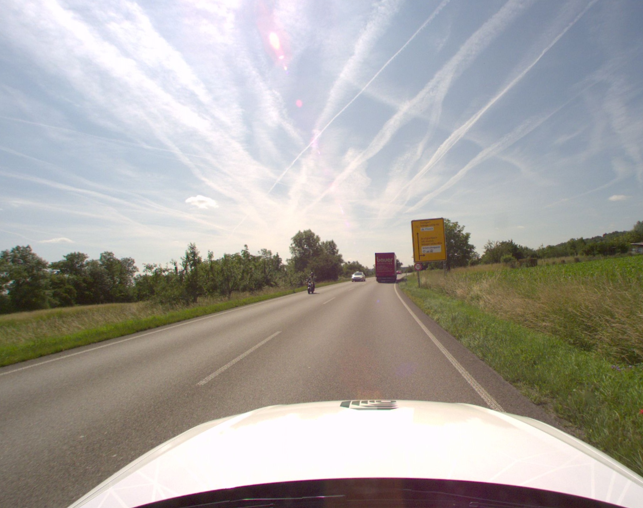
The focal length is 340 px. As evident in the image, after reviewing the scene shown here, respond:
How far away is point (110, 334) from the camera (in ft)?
31.9

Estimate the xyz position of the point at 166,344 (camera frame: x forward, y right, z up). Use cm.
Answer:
(812, -343, -203)

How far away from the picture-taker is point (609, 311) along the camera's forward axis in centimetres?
536

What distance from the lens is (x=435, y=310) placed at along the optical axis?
37.9ft

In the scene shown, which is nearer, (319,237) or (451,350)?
(451,350)

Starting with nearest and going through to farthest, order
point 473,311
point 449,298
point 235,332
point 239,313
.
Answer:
point 235,332
point 473,311
point 239,313
point 449,298

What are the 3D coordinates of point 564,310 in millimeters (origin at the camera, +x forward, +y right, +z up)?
(6121, 4736, -1081)

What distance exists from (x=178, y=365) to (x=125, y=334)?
4.98m

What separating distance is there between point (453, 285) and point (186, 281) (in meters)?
17.5

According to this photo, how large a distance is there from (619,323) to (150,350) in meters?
8.69

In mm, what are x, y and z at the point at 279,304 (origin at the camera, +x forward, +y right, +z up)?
(17421, -2037, -2504)

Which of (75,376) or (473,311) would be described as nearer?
(75,376)

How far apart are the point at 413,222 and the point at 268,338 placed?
20286mm

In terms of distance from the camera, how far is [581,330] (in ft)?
19.6

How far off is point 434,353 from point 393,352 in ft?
2.47

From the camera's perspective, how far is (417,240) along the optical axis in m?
25.9

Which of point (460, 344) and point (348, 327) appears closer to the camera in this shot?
point (460, 344)

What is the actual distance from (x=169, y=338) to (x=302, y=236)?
60.6 metres

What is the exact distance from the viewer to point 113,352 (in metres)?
7.67

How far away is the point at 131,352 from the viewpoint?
747 centimetres

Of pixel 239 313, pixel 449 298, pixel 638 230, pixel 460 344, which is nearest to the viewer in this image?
pixel 460 344

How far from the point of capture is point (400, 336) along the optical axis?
7755mm

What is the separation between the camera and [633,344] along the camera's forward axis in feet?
14.9
